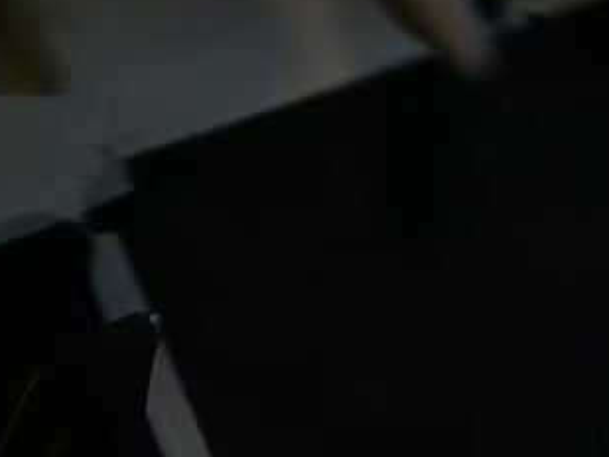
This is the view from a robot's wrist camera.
Compute the depth of pixel (121,259) in camera coordinates. Answer in cm. Answer in a sentence. -> It's 66.1 centimeters away.
What's the depth of pixel (150,172) in this frame, in cm? Answer in a sentence. -> The depth is 68.2 centimeters.
Depth to pixel (87,168), please. Answer in cm. Answer in a sentence. -> I'd say 67.3 centimeters.
How far from the camera would you say pixel (89,237) is, in cm? Answer in a sentence. -> Its depth is about 66.2 centimeters.
